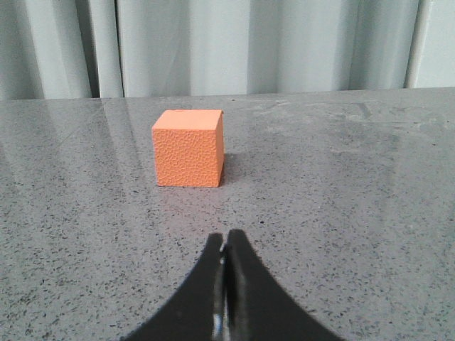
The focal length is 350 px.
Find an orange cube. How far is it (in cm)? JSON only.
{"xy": [188, 145], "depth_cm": 31.7}
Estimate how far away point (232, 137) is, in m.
0.46
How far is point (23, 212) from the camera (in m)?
0.31
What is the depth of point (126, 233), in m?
0.27
